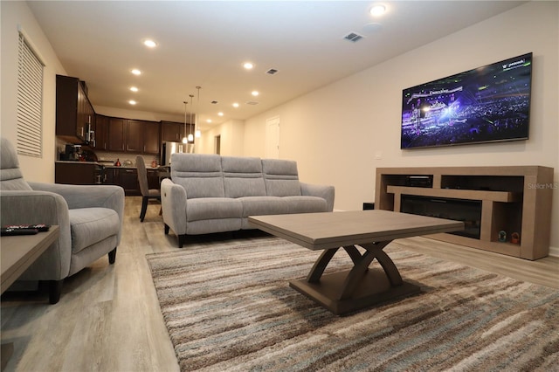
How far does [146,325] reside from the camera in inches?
49.6

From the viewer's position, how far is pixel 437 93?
352 cm

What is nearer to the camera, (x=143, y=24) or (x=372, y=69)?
(x=143, y=24)

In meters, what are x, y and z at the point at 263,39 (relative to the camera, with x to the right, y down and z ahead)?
(-0.22, -1.96, 3.73)

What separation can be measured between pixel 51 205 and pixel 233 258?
1.25 meters

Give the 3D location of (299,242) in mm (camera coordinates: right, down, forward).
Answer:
(85, 243, 1203)

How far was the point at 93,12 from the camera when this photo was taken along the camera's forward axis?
318 cm

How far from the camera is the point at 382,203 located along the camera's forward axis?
12.3ft

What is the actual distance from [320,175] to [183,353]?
4844 mm

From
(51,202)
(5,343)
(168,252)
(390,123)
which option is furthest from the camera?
(390,123)

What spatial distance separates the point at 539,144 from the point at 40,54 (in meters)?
5.71

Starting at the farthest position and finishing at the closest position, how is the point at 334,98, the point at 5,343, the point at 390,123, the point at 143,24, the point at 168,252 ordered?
the point at 334,98 > the point at 390,123 > the point at 143,24 > the point at 168,252 > the point at 5,343

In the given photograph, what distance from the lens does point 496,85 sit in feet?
9.62

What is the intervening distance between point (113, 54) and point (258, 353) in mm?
4836

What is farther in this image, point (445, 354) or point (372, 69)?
point (372, 69)

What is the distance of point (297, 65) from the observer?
4.59 metres

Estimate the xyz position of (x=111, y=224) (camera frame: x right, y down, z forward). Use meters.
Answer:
(-1.13, 0.26, 1.86)

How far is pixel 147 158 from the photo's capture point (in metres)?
8.48

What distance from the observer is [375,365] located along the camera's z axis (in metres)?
1.01

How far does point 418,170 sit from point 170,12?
11.2 feet

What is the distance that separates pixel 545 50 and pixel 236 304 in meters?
3.59

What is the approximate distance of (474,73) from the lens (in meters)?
3.13

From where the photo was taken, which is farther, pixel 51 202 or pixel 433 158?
pixel 433 158
